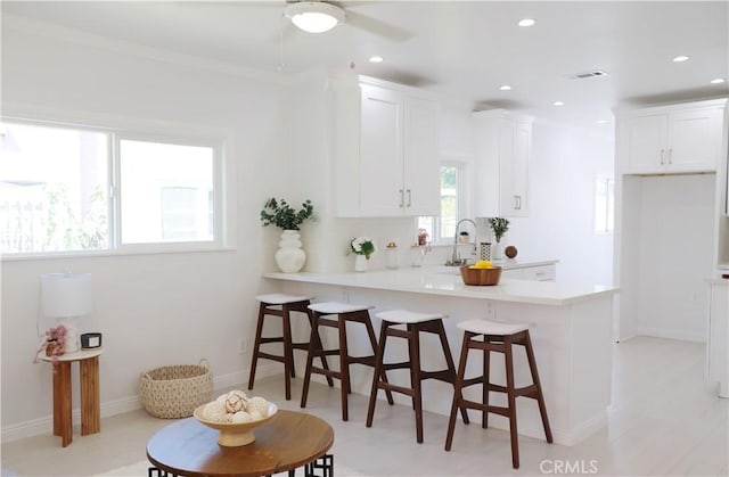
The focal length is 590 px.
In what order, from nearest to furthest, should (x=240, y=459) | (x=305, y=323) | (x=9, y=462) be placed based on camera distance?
(x=240, y=459)
(x=9, y=462)
(x=305, y=323)

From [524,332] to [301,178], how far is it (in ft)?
8.10

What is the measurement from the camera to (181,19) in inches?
144

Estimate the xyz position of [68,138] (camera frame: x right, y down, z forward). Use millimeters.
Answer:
(-1989, -675, 3973)

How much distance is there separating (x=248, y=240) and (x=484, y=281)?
6.73 feet

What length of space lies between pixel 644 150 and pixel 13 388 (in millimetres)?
5958

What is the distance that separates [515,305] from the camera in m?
3.70

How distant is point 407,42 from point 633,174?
345cm

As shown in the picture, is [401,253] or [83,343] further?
[401,253]

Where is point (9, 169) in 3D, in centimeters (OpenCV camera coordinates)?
(-223, -44, 371)

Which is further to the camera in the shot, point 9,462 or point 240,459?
point 9,462

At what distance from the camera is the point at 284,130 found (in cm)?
513

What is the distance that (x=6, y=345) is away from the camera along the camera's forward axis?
11.9 feet

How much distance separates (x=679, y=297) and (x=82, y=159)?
20.2 ft

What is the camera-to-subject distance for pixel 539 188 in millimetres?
7309

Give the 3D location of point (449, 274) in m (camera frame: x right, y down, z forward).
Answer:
(0.74, 0.32, 5.16)

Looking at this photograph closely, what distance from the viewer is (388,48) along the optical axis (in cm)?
427

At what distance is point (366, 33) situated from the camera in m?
3.93

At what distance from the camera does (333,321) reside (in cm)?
418

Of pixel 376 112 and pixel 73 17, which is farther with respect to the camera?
pixel 376 112

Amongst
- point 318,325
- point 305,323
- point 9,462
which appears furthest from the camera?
point 305,323

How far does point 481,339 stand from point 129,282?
2476mm

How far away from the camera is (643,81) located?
5270 mm
